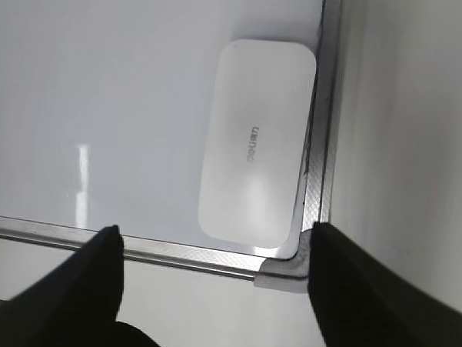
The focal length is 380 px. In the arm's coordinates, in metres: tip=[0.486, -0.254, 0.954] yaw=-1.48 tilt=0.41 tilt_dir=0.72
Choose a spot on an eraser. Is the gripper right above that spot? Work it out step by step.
Eraser: at (256, 148)
Where the gripper would land: (259, 190)
Offset right in the picture ≈ -0.003 m
Offset up in the picture ≈ 0.027 m
Picture right, in the arm's axes = (cos(yaw), sin(yaw)) = (cos(-1.48), sin(-1.48)) = (0.091, -0.996)
Picture up, in the arm's axes = (-sin(yaw), cos(yaw)) = (0.996, 0.091)
Move = offset right * picture right + offset up * picture up = -0.003 * (0.091, -0.996) + 0.027 * (0.996, 0.091) = (0.027, 0.005) m
Goal = tip + move = (0.486, -0.254) + (0.027, 0.005) = (0.513, -0.249) m
Length of the move = sqrt(0.027^2 + 0.005^2) = 0.027 m
Lined up (within 0.02 m)? 0.027 >= 0.02, so no
